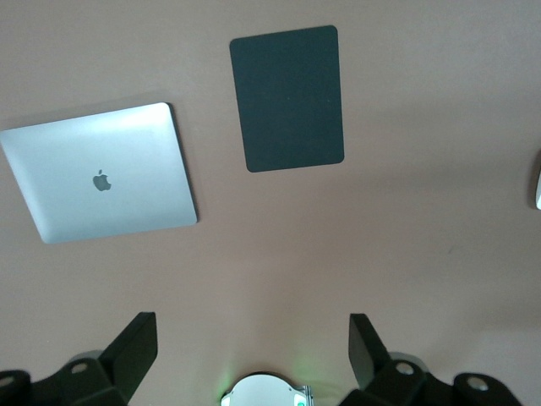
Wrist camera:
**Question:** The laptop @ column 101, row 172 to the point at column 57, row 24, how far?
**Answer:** About 23.3 cm

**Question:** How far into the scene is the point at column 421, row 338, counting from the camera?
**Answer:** About 66.2 cm

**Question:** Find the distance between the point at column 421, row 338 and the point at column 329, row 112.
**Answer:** About 48.9 cm

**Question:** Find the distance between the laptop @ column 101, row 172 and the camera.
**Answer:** About 56.5 cm

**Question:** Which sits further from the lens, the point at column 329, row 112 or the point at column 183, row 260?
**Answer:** The point at column 183, row 260

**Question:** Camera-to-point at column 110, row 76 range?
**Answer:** About 52.1 cm

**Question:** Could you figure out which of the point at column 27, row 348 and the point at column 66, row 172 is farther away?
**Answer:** The point at column 27, row 348

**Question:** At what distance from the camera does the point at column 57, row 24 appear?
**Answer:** About 49.9 cm

